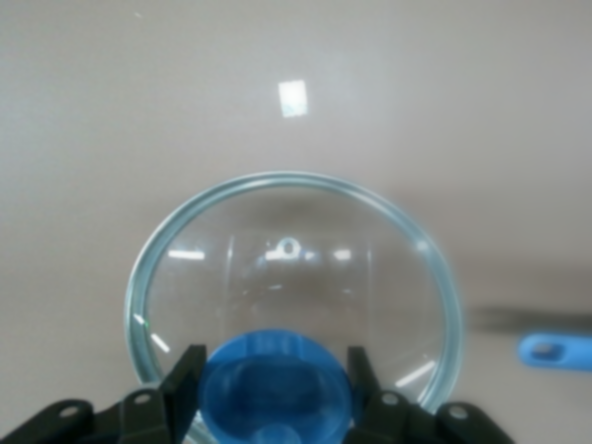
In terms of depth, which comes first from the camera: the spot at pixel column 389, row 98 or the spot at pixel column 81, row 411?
the spot at pixel column 81, row 411
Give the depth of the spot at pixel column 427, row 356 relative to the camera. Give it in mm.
325 mm
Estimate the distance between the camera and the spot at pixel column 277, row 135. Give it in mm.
343 mm
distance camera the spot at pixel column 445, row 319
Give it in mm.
194 mm
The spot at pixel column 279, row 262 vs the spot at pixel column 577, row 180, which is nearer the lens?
the spot at pixel column 279, row 262
